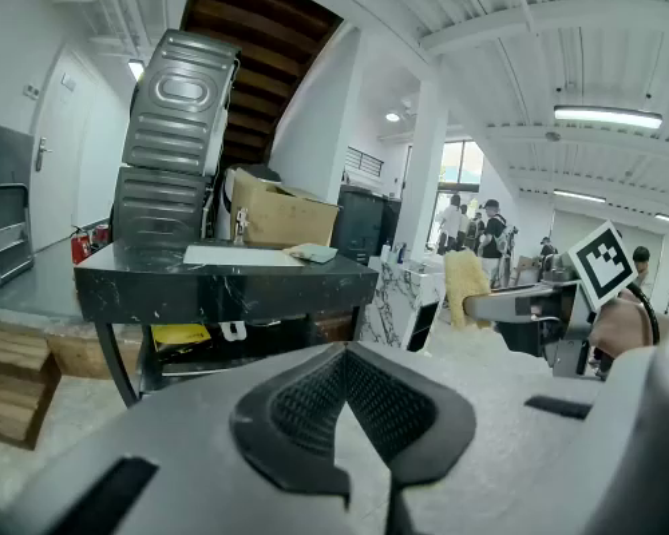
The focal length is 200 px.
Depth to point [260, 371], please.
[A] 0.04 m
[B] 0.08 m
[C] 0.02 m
B
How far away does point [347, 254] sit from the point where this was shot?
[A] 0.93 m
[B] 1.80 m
B
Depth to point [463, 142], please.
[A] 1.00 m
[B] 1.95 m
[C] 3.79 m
C
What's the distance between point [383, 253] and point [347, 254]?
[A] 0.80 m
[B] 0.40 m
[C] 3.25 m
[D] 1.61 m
B
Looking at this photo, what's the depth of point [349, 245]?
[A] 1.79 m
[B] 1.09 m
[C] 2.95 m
A
